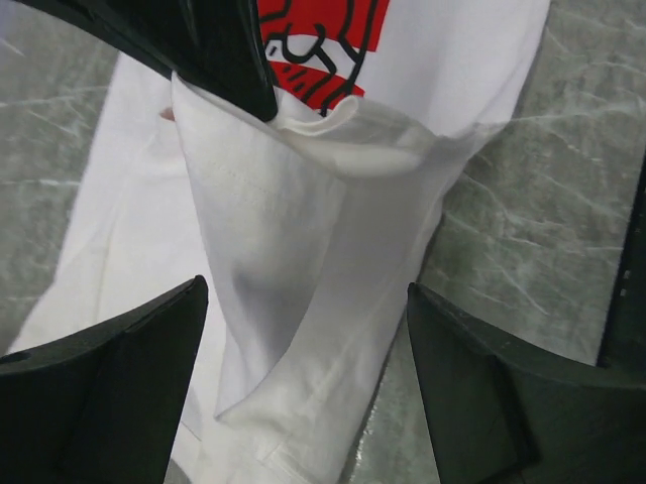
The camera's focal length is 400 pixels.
Input: depth from camera for the surface at x=115, y=193
Output: 37.9 centimetres.
Input: depth from camera for the surface at x=383, y=23
Output: 31.1 centimetres.
Input: depth from camera for the surface at x=383, y=371
Output: 27.2 centimetres.
Input: depth from camera for the surface at x=508, y=447
Output: 6.8 centimetres.
Input: depth from camera for the surface at x=421, y=147
Output: 15.9 centimetres.
